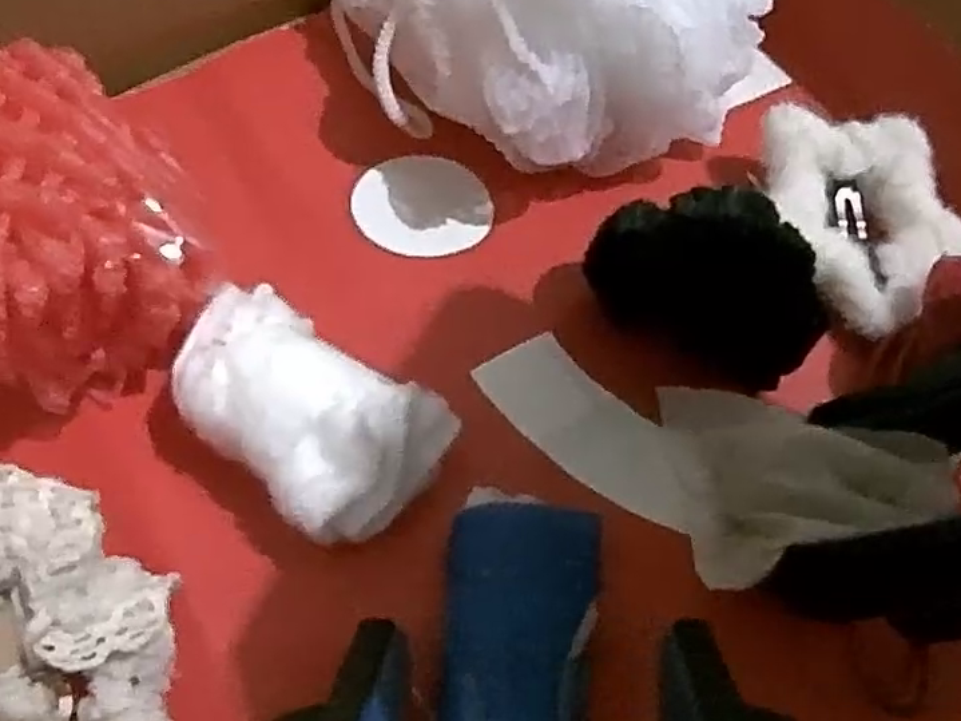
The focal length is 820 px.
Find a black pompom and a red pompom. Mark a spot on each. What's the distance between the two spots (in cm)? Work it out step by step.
Black pompom: at (711, 270), depth ≈ 14.5 cm
Red pompom: at (43, 221), depth ≈ 11.0 cm
Gap across the image ≈ 11.0 cm
Depth gap = 14.5 - 11.0 = 3.5 cm
Total distance = √(gap across the image² + depth gap²) = √(11.0² + 3.5²) = 11.5 cm
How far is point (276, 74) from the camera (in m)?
0.190
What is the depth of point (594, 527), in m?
0.139
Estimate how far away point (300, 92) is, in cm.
18.8
